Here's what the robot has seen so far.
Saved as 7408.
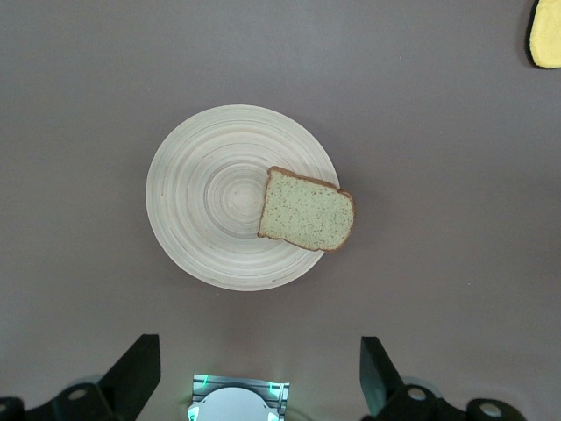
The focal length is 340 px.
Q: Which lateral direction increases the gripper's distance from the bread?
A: left
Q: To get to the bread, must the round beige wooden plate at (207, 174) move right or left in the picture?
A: right
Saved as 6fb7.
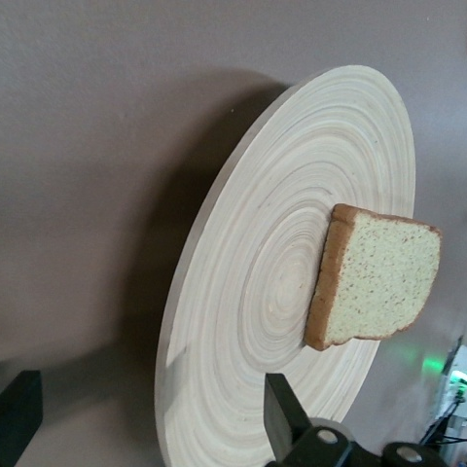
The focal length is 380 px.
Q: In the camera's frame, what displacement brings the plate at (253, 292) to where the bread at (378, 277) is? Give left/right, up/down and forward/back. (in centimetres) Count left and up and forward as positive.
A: (-11.9, 0.2, 6.9)
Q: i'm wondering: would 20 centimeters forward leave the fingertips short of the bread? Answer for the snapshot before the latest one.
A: yes
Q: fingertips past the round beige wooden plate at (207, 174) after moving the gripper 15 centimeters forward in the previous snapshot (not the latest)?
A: no
